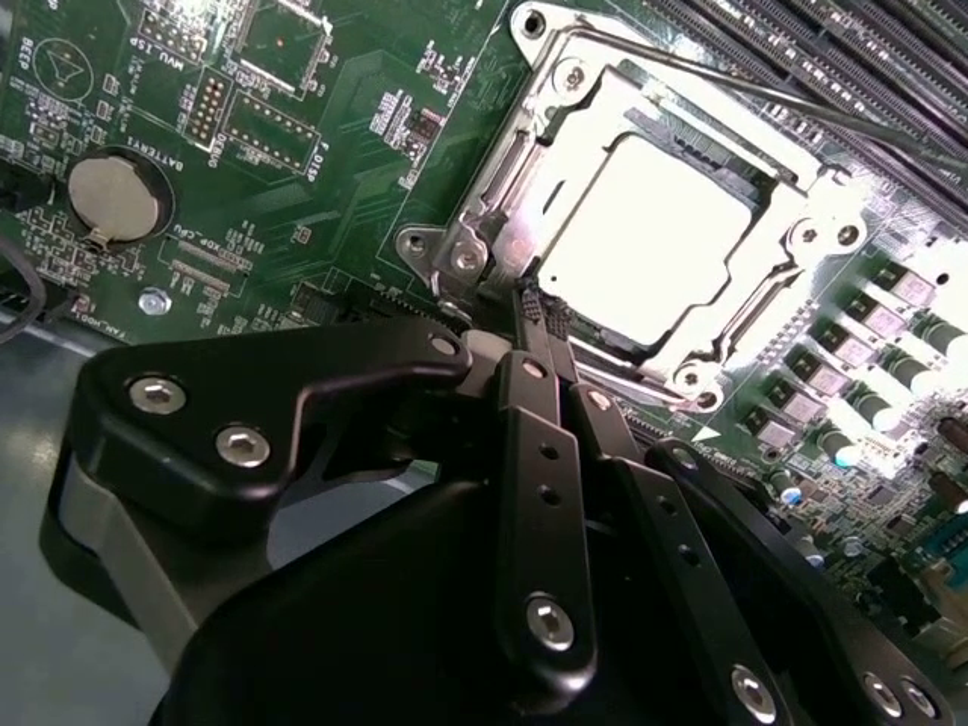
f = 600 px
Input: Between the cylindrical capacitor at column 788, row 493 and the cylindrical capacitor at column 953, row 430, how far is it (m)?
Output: ~0.051 metres
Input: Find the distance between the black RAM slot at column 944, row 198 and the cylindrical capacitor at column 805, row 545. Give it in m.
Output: Around 0.113 metres.
